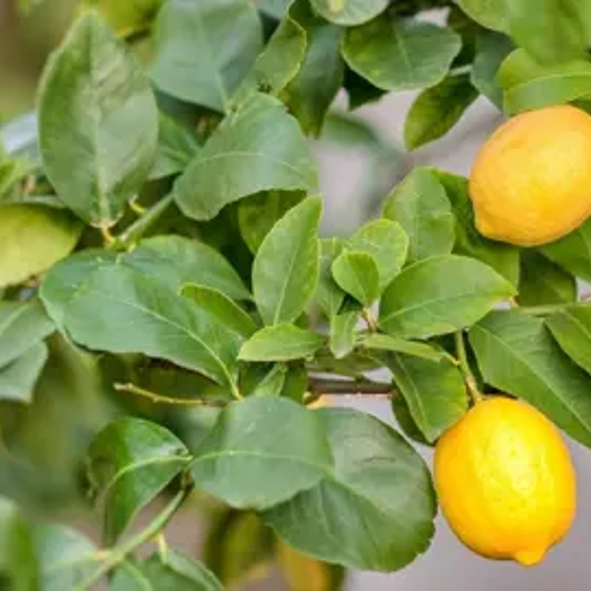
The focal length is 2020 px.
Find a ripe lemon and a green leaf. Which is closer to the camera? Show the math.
Ripe lemon: pixel (506, 482), depth: about 88.3 cm
Green leaf: pixel (97, 123), depth: about 97.5 cm
Depths: 88.3 < 97.5
Answer: ripe lemon
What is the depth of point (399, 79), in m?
0.95
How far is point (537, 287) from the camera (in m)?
1.00
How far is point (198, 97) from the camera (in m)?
1.03
